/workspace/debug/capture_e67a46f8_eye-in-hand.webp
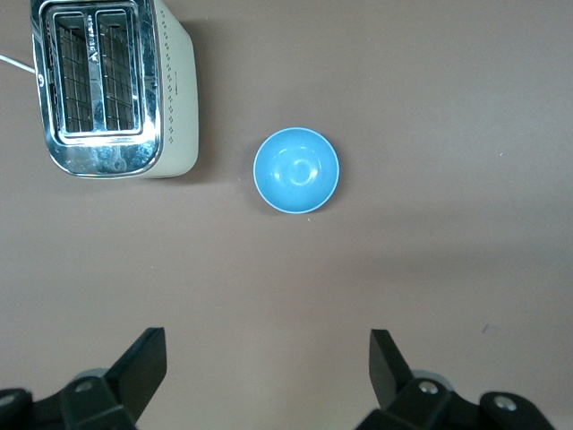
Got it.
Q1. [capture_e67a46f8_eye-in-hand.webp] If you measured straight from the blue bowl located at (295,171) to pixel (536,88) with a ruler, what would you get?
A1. 422 millimetres

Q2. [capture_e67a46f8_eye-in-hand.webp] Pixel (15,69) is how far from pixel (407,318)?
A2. 808 millimetres

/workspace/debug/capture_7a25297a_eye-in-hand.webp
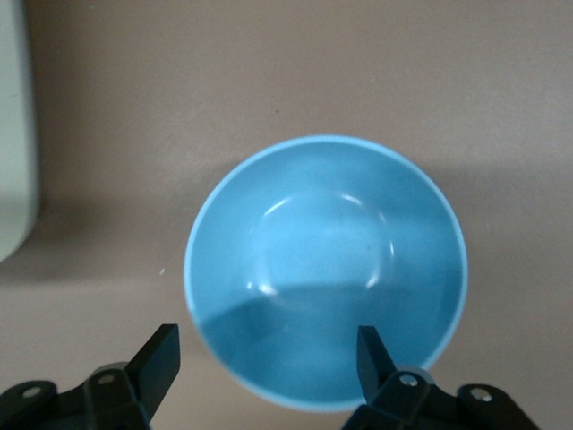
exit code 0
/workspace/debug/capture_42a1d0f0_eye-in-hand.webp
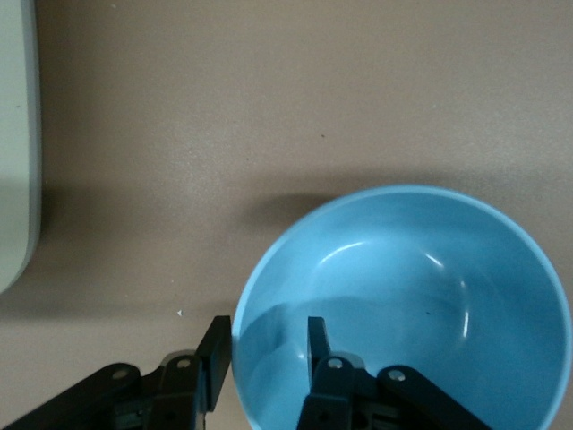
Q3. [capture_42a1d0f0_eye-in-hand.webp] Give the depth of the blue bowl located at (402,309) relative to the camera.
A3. 180 millimetres

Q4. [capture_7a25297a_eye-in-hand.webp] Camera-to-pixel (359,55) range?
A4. 204 millimetres

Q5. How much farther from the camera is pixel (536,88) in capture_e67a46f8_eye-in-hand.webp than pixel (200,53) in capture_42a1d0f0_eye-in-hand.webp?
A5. 393 millimetres

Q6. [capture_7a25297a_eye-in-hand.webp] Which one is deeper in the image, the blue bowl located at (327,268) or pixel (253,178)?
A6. the blue bowl located at (327,268)

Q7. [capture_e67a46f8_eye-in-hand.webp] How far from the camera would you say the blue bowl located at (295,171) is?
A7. 578 millimetres

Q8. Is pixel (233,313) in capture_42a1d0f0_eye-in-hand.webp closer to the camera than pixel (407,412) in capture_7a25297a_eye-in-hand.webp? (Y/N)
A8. N

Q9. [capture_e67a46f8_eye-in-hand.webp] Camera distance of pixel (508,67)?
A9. 567 millimetres

